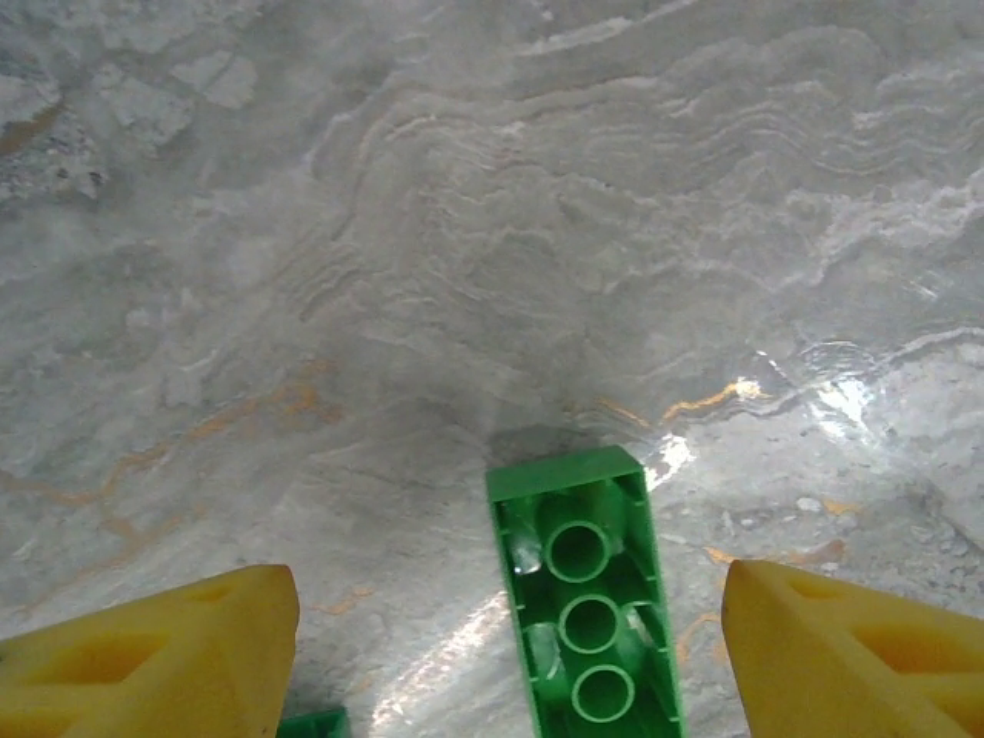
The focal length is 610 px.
I want to know the distance between the gripper fingertips and the green lego at (585, 615). Use centimeters. Round it.
Answer: 4 cm
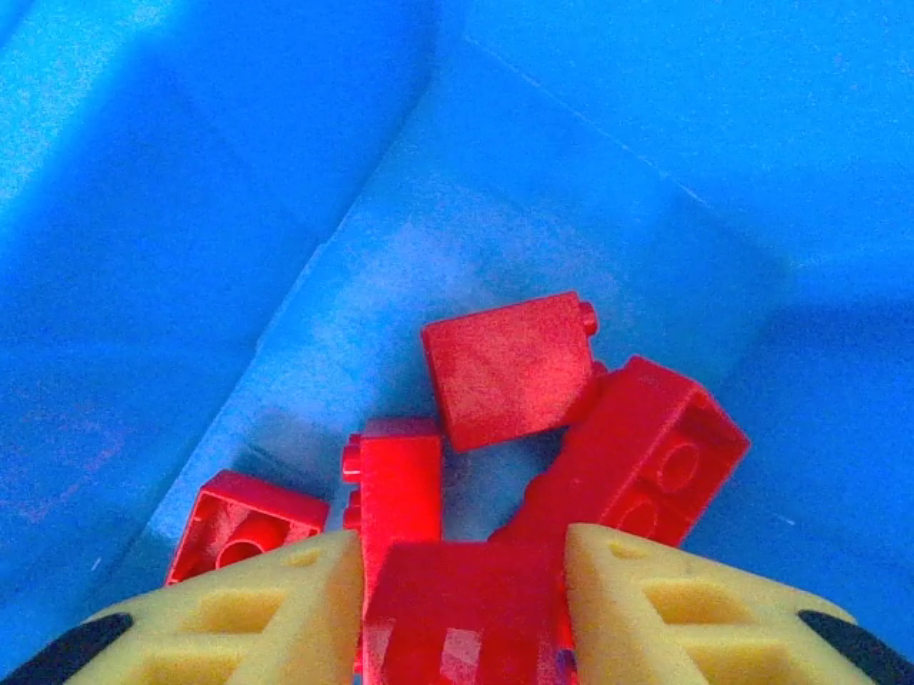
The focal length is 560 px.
I want to know the distance between the gripper fingertips and the red brick at (460, 617). Use centimeters. Round it.
Answer: 1 cm
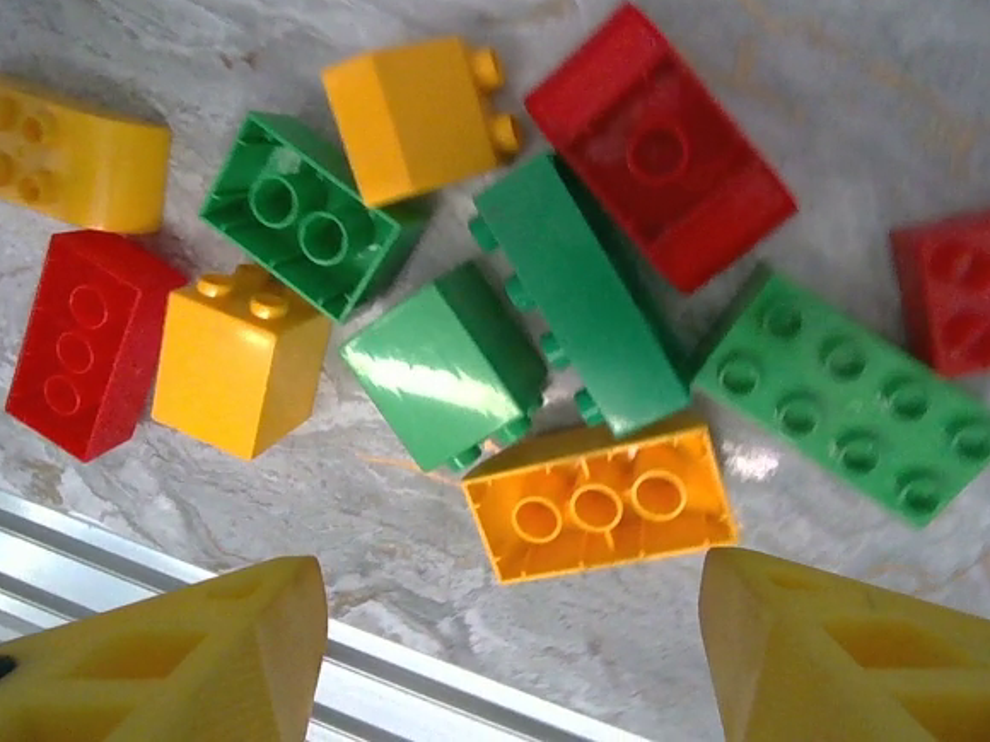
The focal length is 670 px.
I want to know the distance between the gripper fingertips and the orange brick. Use centimeters. Round it.
Answer: 8 cm
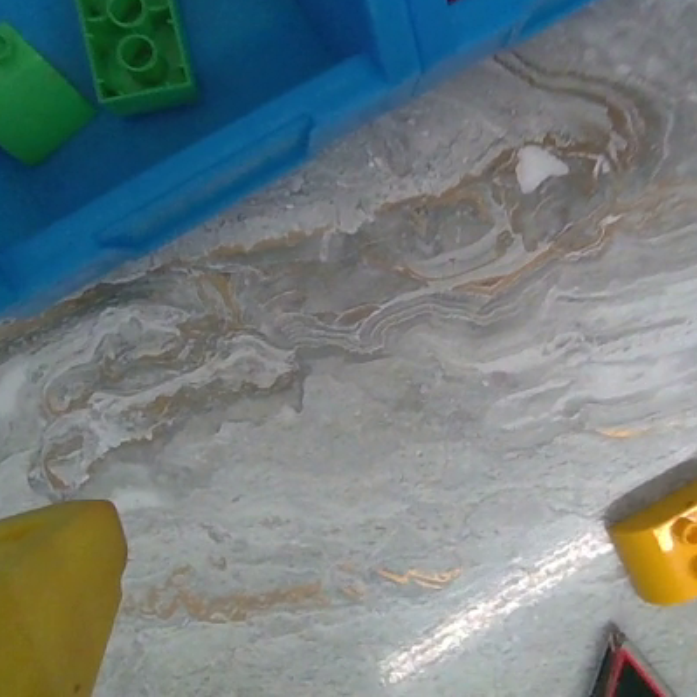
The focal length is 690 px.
I want to know the distance between the gripper fingertips and the blue bin at (189, 193). Use centimeters. Round it.
Answer: 15 cm
